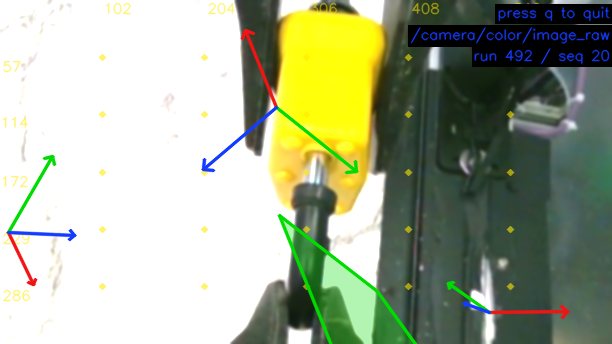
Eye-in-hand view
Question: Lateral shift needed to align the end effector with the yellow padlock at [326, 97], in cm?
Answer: Should be 0.5 centimetres to the right.

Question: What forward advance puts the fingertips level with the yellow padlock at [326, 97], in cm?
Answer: Something like 2.3 centimetres.

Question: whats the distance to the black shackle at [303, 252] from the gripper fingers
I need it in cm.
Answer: Approximately 2.9 centimetres.

